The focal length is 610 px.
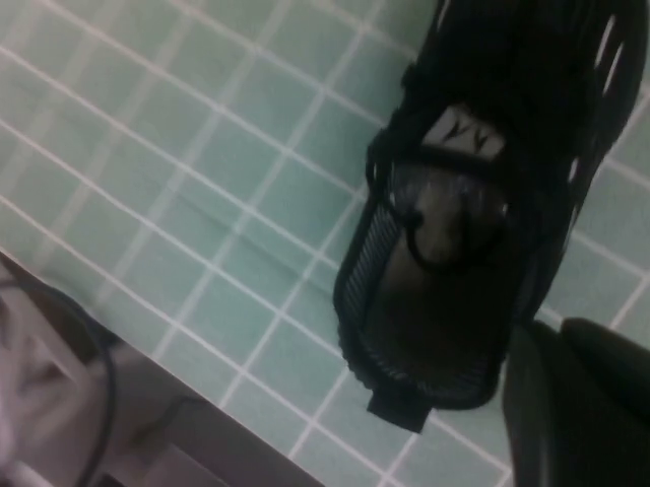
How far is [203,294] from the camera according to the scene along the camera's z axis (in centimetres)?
35.7

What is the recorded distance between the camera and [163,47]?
1.208ft

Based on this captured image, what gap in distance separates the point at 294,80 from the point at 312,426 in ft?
0.637

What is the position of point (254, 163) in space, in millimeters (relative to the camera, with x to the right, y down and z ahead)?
(-39, -53, 352)

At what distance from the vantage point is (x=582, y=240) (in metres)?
0.313

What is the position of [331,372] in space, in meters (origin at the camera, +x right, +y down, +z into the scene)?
(0.005, 0.064, 0.339)

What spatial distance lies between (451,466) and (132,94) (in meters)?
0.279

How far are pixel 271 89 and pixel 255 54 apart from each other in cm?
2.3

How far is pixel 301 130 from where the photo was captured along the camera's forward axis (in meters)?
0.347

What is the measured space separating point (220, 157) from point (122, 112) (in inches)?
2.74

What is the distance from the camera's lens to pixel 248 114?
35.4 cm

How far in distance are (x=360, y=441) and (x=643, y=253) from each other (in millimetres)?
174

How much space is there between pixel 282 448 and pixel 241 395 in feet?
0.124

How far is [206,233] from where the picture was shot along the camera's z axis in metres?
0.357

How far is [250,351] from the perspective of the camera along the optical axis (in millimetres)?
350

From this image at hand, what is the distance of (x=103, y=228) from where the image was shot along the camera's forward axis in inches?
14.67

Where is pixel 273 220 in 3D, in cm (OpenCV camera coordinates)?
(-2.8, -2.0, 34.9)

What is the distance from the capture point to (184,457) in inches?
14.08
